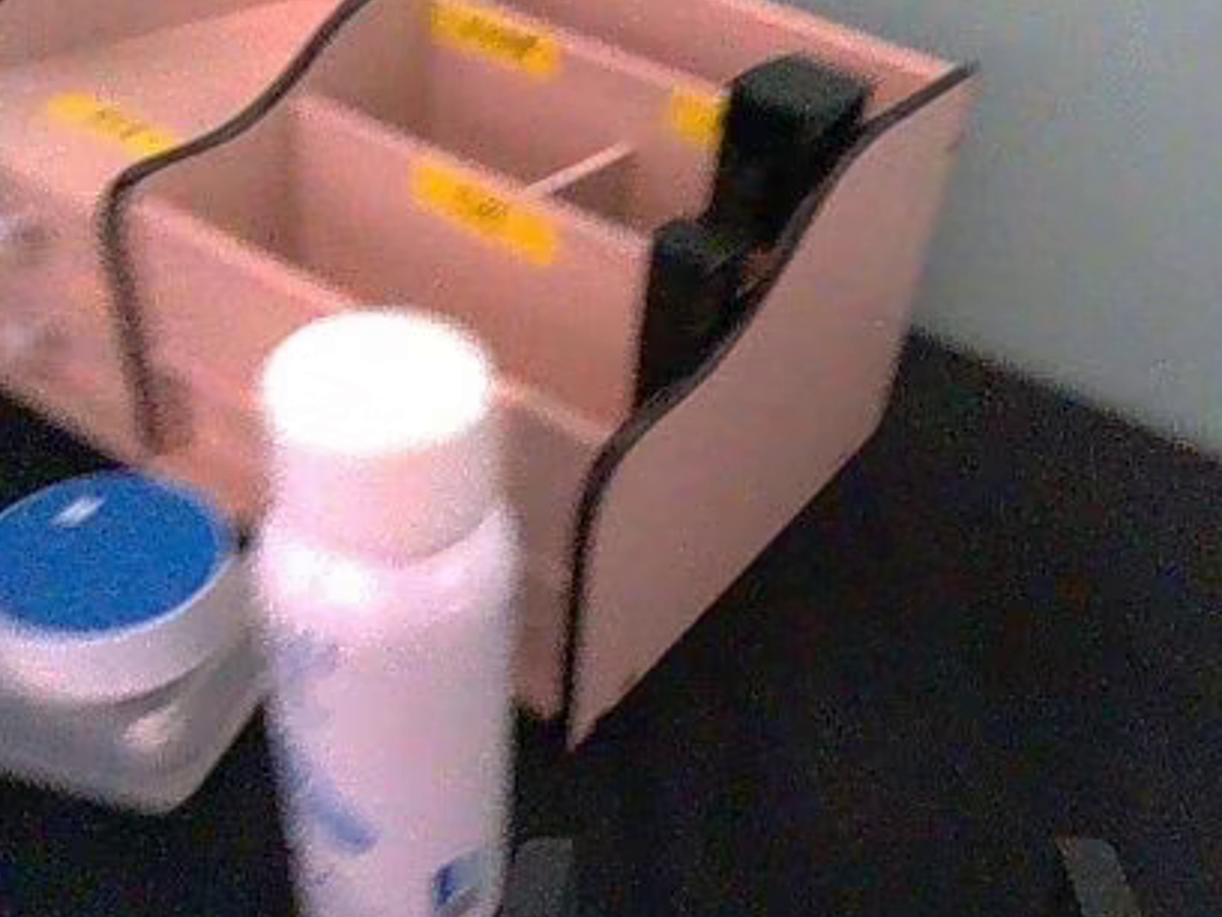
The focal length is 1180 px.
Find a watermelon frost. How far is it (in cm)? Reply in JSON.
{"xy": [94, 609], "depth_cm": 24.8}
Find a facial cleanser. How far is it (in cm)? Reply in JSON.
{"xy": [387, 651], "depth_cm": 19.2}
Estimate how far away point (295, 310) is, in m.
0.297
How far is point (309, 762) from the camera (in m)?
0.211
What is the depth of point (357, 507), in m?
0.177
